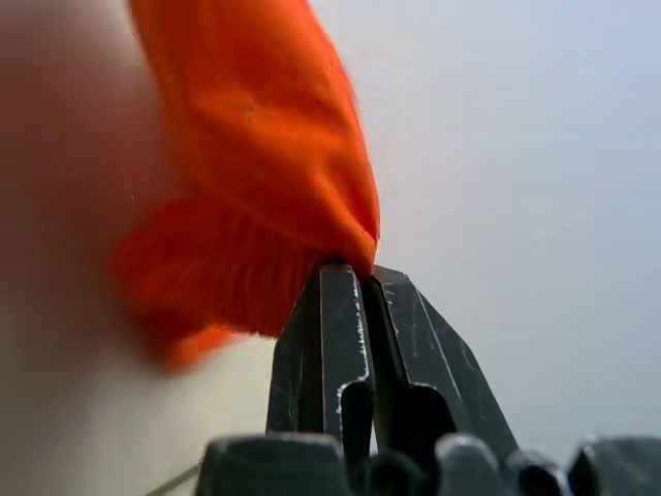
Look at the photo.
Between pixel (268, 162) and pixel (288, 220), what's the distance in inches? 0.5
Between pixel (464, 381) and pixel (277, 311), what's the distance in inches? 2.2
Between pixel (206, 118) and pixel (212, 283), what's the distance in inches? 1.8
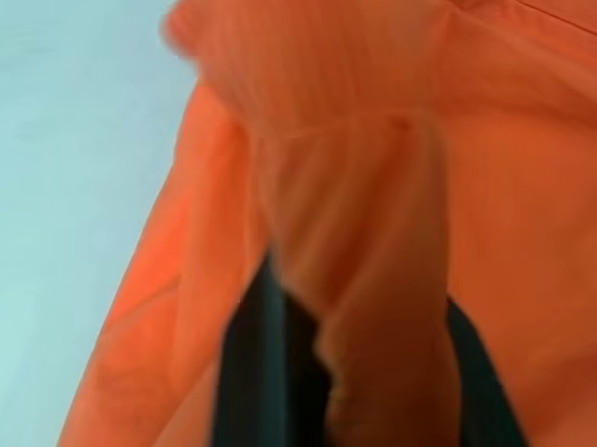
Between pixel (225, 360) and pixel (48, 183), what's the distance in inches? 8.4
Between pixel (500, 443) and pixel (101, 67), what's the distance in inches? 9.8
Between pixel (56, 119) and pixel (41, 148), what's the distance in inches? 0.7
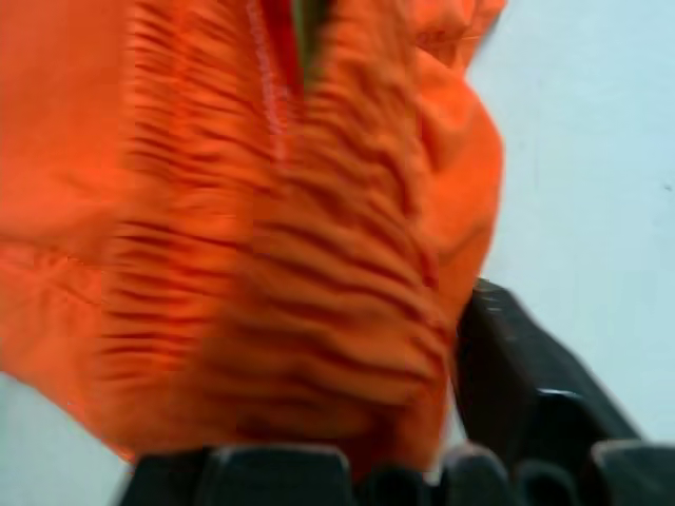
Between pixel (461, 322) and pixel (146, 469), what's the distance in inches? 2.2
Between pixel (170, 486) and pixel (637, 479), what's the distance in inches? 2.5
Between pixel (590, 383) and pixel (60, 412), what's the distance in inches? 5.4
